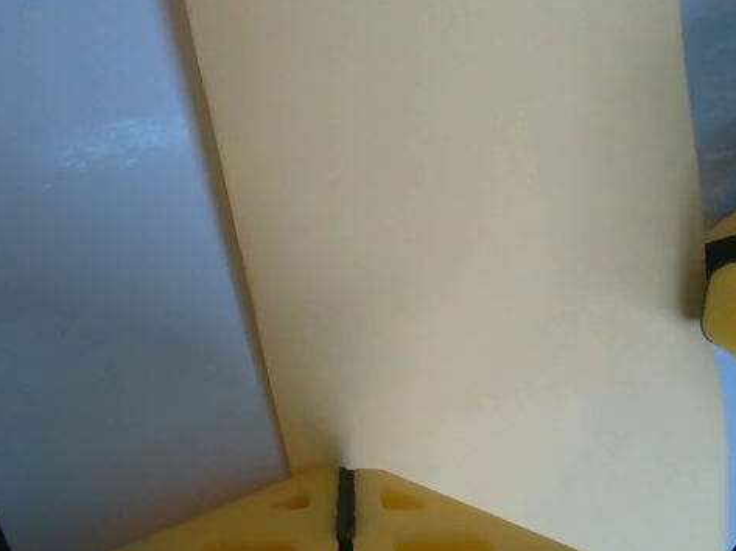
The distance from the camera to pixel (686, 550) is 7.3 in.
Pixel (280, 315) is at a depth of 3.3 in.
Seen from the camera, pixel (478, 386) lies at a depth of 4.4 in.
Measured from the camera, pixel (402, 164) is 3.7 in away.
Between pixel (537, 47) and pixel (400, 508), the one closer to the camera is pixel (400, 508).
